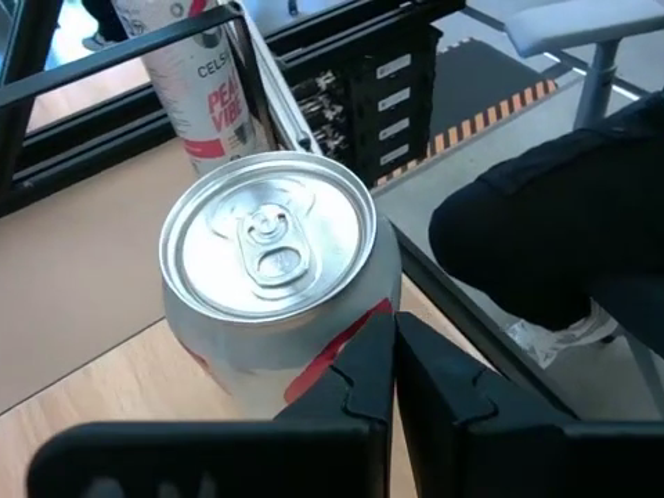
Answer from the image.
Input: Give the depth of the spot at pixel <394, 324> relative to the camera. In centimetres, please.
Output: Close to 9.6 centimetres.
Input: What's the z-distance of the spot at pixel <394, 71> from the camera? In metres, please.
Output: Looks like 0.481 metres.
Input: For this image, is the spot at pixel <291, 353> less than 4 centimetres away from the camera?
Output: nope
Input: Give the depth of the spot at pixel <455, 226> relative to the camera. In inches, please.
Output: Estimated at 22.3 inches.
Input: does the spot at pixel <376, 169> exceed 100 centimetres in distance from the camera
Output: nope
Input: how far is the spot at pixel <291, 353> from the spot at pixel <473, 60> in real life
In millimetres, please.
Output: My estimate is 2007 millimetres.
